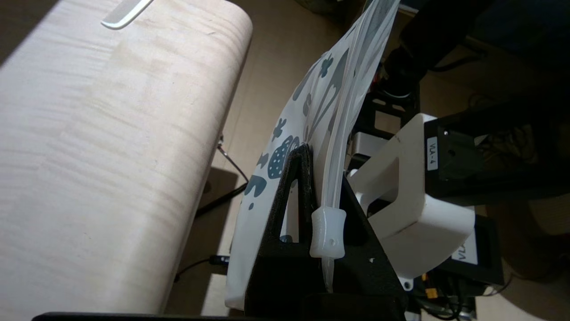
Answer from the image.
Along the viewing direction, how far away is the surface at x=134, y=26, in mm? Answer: Approx. 345 mm.
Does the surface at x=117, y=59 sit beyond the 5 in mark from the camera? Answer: Yes.
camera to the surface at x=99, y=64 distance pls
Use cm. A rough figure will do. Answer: Approx. 31 cm.
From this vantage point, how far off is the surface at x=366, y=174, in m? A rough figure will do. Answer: Approx. 0.47 m.
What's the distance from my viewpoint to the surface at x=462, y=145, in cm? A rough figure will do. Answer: Approx. 31 cm.
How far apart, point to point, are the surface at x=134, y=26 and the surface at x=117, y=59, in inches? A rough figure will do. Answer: Approx. 2 in.
